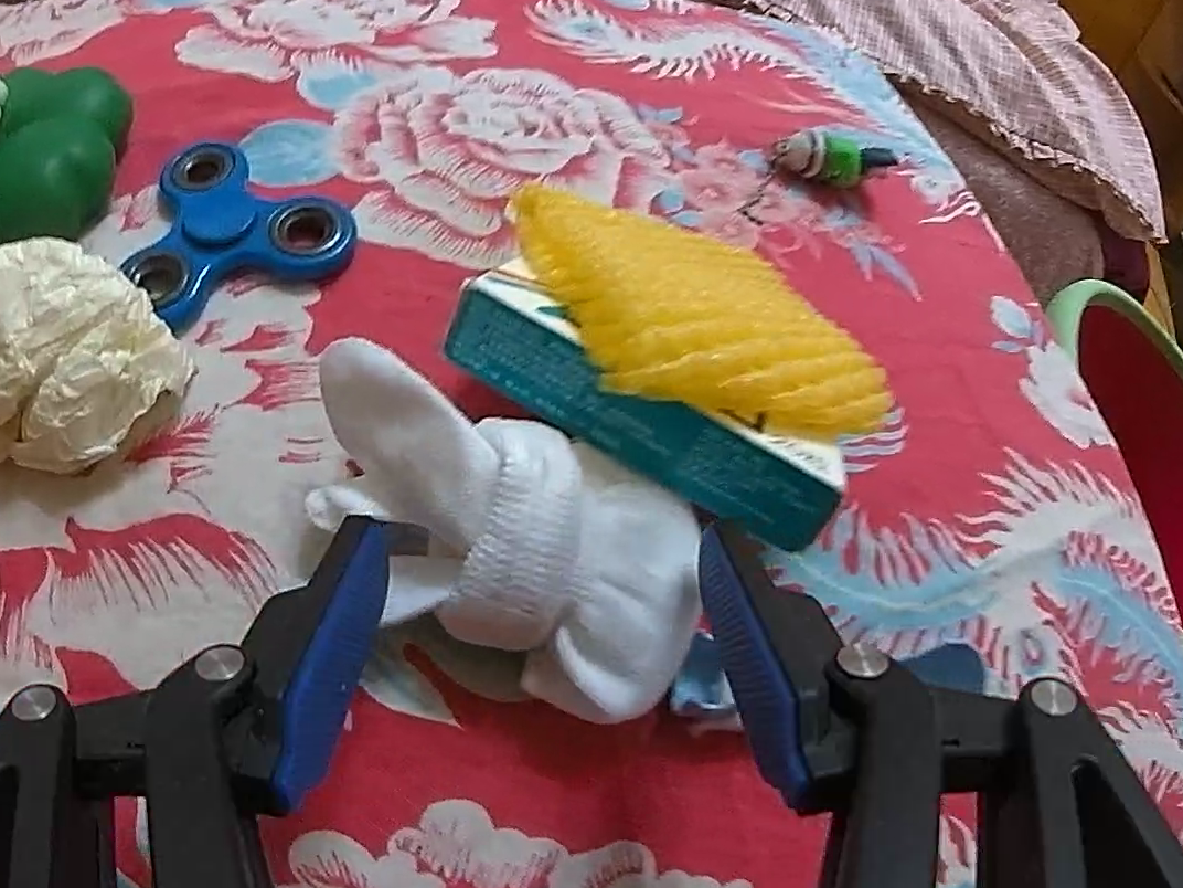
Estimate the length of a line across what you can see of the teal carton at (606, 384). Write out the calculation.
True size ≈ 8.8 cm
Opposite edges: (461, 298), (829, 516)
Size in the image = sqrt((829 - 461)^2 + (516 - 298)^2) = 428 px
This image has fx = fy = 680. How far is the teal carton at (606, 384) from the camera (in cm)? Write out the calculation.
Depth = focal length * true size / size in the image = 680 * 8.8 / 428 = 14.0 cm
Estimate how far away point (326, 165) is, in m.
0.204
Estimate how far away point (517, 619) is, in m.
0.110
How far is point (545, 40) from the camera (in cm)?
27.4
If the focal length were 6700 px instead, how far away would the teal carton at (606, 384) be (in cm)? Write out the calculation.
Depth = focal length * true size / size in the image = 6700 * 8.8 / 428 = 137.8 cm
